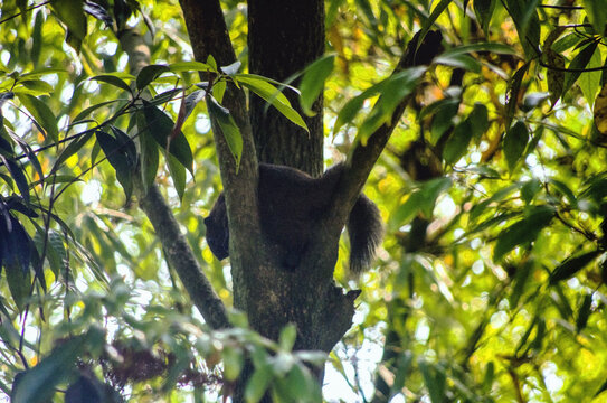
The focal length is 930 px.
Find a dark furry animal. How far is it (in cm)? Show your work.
Position in the image: (301, 215)
Endpoints: (214, 208), (381, 224)
Apparent size = √((381 - 214)² + (224 - 208)²) = 168 px
Real size ≈ 27.6 cm
Distance = focal length × real size / apparent size = 930 × 27.6 / 168 = 152.8 cm
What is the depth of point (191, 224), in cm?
208.4
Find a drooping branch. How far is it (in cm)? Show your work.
Position in the image: (168, 218)
Endpoints: (121, 33), (215, 328)
Apparent size = √((215 - 121)² + (328 - 33)²) = 310 px
Real size ≈ 50.4 cm
Distance = focal length × real size / apparent size = 930 × 50.4 / 310 = 151.2 cm
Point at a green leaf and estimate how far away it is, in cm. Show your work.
Position in the image: (146, 152)
Endpoints: (141, 112), (151, 185)
Apparent size = √((151 - 141)² + (185 - 112)²) = 74 px
Real size ≈ 9.5 cm
Distance = focal length × real size / apparent size = 930 × 9.5 / 74 = 119.4 cm
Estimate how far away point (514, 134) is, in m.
1.11
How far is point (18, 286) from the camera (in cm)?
122.3
